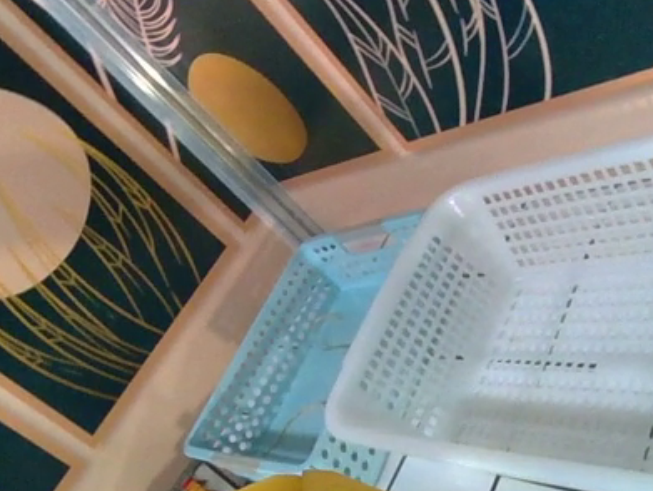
what's the real distance the surface at (57, 361) to the surface at (197, 37)
Measure in centimeters. Number only. -> 41.9
what depth is the surface at (478, 42) at
Measure in centimeters. Number only. -> 58.5
Of the surface at (216, 10) and the surface at (116, 147), is the latter farther from the camera? Answer yes or no. -> yes
How far is the surface at (97, 379) from the surface at (478, 42)? Measure in centimeters. Number only. -> 57.8
Tell me the distance between the camera and the surface at (197, 37). Measure in centimeters. Number only. -> 76.9
